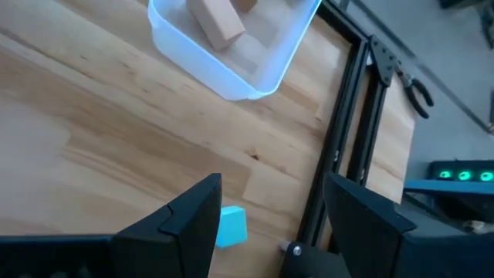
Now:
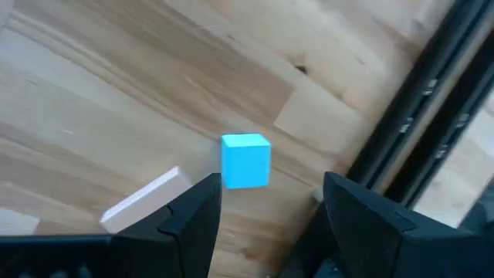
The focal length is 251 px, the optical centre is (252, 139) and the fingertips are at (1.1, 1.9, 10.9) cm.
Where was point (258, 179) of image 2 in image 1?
[240, 235]
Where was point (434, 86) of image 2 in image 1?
[338, 154]
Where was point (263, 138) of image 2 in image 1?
[239, 207]
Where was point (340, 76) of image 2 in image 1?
[280, 157]
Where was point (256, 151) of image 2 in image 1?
[236, 216]
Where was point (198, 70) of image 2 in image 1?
[188, 167]
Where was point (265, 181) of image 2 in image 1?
[245, 236]
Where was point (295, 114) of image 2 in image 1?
[256, 188]
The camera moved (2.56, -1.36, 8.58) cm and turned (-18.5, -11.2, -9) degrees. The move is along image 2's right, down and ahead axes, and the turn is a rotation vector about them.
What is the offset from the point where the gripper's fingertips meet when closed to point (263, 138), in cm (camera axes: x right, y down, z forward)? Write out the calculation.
In image 1: (239, 207)
Lens distortion: small
With the camera's turn undone = (239, 207) rotated by (18.5, 11.2, 9) degrees = (284, 126)
Parallax in x = 284 - 263 = 21 px
Pixels from centre = 284 - 252 = 32 px
Depth = (focal length · move right - pixels from centre · move ahead) / parallax = (251 · 2.56 - 32 · 8.58) / 21 = (642.56 - 274.56) / 21 = 368 / 21 = 17.5 cm
Right of the camera = (x - centre x) · depth / focal length = (263 - 252) · 17.5 / 251 = 0.8 cm
Down from the camera = (y - centre y) · depth / focal length = (138 - 139) · 17.5 / 251 = -0.1 cm
From the fingertips = (right, down, depth) - fingertips = (0.8, -0.1, 17.5) - (1.1, 1.9, 10.9) = (-0.3, -2.0, 6.6) cm
Would the fingertips close on that exact spot? no
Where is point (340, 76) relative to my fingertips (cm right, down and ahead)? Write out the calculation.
In image 1: (280, 157)
Lens distortion: small
With the camera's turn undone = (280, 157) rotated by (18.5, 11.2, 9) degrees = (336, 82)
Parallax in y = 82 - 76 = 6 px, too small to triangulate
Depth ≈ 20.7 cm
Right of the camera ≈ 7.4 cm
Down from the camera ≈ -5.3 cm
From the fingertips = (right, down, depth) - fingertips = (7.4, -5.3, 20.7) - (1.1, 1.9, 10.9) = (6.3, -7.2, 9.8) cm
Would the fingertips close on that exact spot? no
